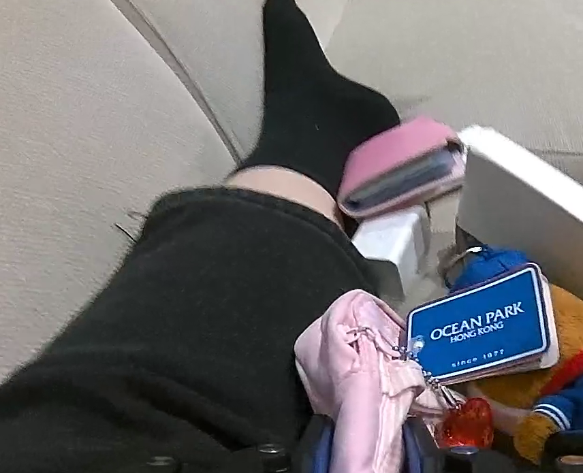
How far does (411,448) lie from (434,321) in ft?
0.285

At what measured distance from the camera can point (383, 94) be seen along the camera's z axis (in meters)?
0.438

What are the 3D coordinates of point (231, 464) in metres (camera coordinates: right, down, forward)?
(-0.013, 0.044, 0.091)

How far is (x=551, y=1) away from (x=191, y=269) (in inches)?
24.37

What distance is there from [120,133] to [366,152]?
0.163 metres

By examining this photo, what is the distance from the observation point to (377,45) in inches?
21.79

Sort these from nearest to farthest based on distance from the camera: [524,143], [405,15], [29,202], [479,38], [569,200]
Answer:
[569,200] → [29,202] → [524,143] → [479,38] → [405,15]

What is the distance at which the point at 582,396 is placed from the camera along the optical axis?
133 mm

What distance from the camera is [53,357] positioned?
16.5 centimetres

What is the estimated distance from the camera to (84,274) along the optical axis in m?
0.253

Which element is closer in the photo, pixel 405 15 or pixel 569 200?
pixel 569 200

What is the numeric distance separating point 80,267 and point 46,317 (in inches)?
1.40

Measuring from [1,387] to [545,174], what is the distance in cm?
22.7

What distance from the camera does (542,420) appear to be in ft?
0.442

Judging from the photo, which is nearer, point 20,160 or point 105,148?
point 20,160

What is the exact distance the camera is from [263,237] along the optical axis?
9.35 inches

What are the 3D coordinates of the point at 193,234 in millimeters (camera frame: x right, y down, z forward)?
(-46, -2, 238)

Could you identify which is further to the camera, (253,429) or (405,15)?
(405,15)

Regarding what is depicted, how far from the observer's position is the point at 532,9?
55.2 centimetres

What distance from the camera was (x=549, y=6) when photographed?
556mm

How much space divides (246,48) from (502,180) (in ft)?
1.012

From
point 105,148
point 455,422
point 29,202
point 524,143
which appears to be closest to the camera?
point 455,422

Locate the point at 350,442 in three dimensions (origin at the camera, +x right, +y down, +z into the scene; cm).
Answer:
(1.4, 5.0, 11.7)
